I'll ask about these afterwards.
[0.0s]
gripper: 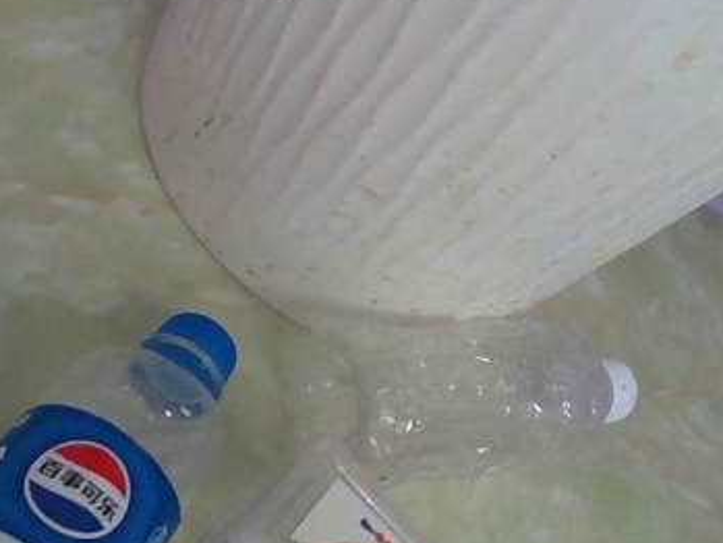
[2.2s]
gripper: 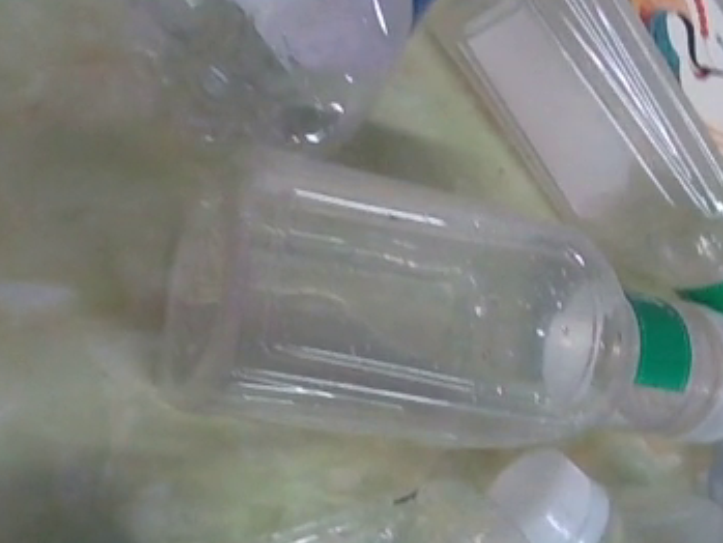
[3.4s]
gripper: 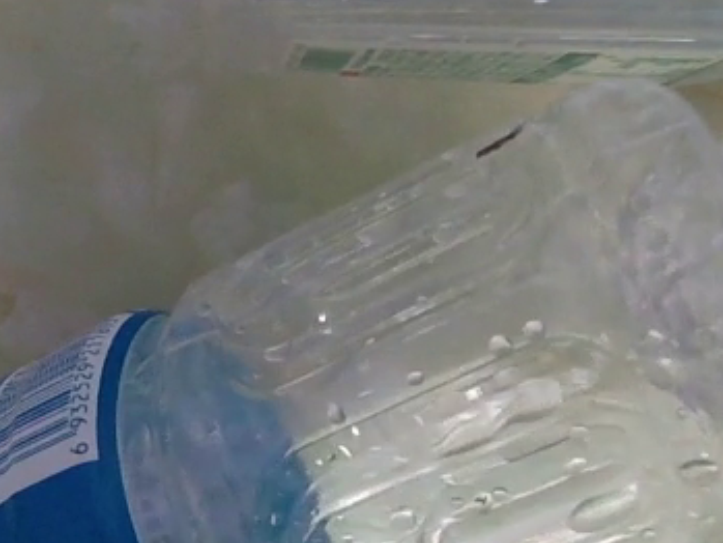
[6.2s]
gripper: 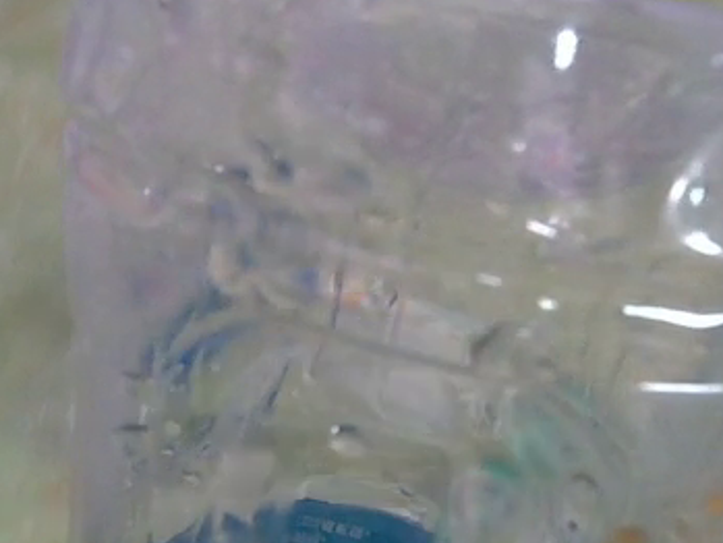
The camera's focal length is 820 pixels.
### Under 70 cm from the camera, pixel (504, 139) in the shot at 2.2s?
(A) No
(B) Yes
(B)

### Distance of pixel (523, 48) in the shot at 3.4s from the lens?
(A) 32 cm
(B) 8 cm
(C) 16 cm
(C)

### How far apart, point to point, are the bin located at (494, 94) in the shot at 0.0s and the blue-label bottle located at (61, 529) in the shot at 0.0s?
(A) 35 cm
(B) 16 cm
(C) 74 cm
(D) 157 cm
(B)

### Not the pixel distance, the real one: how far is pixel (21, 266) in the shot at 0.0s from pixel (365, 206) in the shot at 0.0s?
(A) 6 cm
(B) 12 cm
(B)

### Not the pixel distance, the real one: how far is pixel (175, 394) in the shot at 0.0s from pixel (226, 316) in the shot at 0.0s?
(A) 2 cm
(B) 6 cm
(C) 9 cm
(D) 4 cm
(C)

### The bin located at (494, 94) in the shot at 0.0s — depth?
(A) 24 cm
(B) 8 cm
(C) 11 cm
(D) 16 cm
(A)

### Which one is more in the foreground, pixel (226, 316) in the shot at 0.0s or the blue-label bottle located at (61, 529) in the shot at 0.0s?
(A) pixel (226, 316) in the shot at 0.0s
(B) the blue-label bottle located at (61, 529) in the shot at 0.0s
(B)

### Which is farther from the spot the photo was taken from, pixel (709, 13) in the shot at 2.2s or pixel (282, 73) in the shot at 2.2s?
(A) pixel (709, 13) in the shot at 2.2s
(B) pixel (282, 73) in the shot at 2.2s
(A)

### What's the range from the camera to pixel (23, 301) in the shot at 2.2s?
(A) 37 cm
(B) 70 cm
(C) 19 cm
(C)

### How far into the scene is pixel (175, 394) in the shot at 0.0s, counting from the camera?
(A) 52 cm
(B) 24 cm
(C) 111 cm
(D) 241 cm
(B)

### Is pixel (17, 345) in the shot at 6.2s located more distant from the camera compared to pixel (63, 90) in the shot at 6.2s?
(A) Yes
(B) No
(B)

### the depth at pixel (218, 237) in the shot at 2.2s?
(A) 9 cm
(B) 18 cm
(B)

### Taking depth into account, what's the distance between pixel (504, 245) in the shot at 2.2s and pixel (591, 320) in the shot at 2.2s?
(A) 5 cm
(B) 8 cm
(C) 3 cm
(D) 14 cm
(C)

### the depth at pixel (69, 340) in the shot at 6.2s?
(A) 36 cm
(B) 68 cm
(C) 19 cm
(A)

